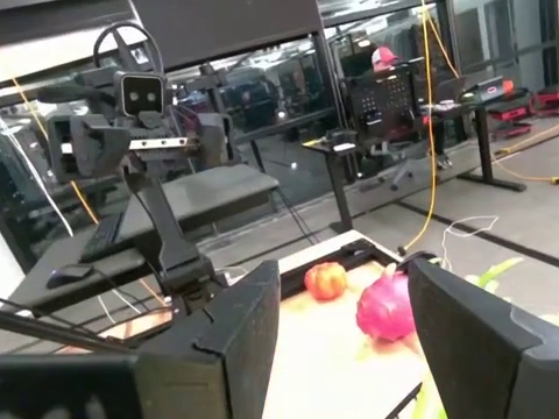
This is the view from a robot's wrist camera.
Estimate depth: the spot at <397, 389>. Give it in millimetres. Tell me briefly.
The spot at <397, 389> appears at a camera distance of 464 millimetres.
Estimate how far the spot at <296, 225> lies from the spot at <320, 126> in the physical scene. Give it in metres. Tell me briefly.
The spot at <320, 126> and the spot at <296, 225> sit about 1.047 metres from each other.
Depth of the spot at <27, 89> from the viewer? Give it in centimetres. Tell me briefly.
The distance from the camera to the spot at <27, 89> is 306.8 centimetres.
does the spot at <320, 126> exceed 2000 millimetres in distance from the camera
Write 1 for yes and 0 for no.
1
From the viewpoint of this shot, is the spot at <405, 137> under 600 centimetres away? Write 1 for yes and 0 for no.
1
